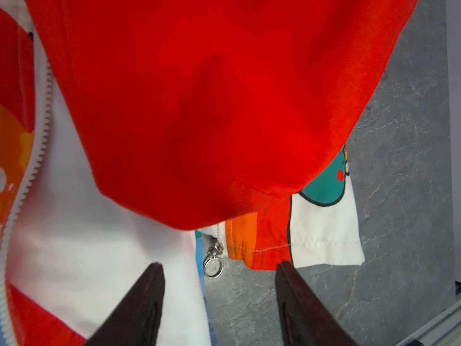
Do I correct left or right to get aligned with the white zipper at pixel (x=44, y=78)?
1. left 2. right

1

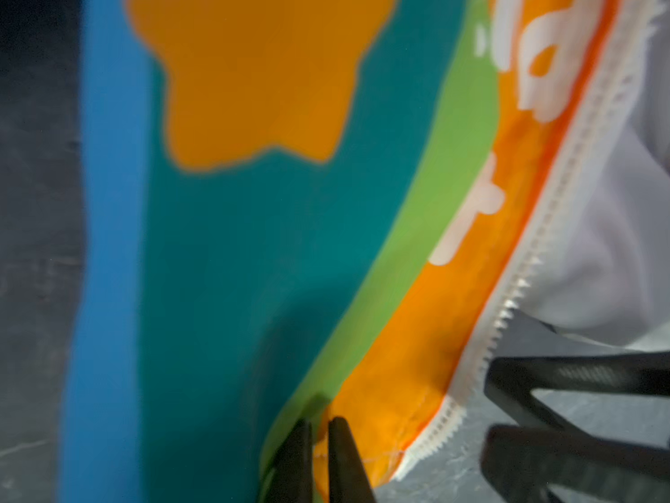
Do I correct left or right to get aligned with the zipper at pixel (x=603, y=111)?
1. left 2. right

2

